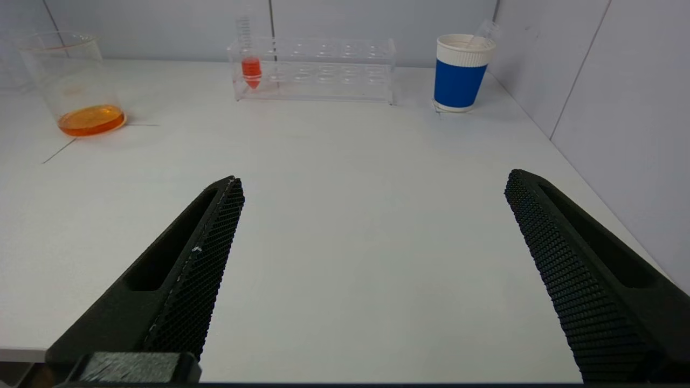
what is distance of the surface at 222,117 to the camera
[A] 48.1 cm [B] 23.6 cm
A
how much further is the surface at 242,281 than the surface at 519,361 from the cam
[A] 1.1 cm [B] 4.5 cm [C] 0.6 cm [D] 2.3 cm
B
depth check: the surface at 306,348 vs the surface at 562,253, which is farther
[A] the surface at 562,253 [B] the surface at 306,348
B
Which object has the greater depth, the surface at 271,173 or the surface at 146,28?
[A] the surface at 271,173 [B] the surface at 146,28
B
